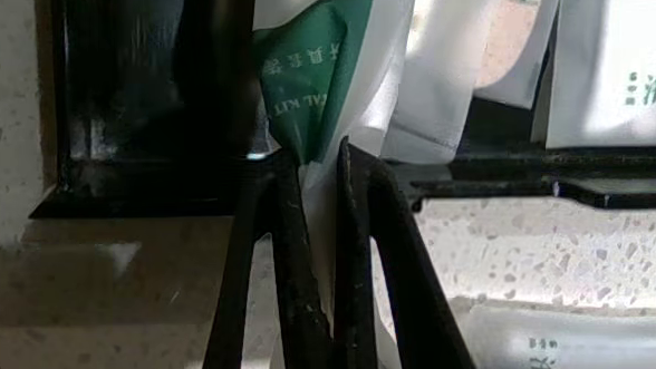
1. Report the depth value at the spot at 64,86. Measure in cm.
roughly 18.1 cm
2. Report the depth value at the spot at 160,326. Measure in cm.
roughly 20.6 cm
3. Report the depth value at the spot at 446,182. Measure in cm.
roughly 18.3 cm
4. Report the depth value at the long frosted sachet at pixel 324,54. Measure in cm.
roughly 14.8 cm
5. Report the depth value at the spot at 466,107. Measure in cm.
roughly 19.5 cm
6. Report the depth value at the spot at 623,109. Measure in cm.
roughly 21.0 cm
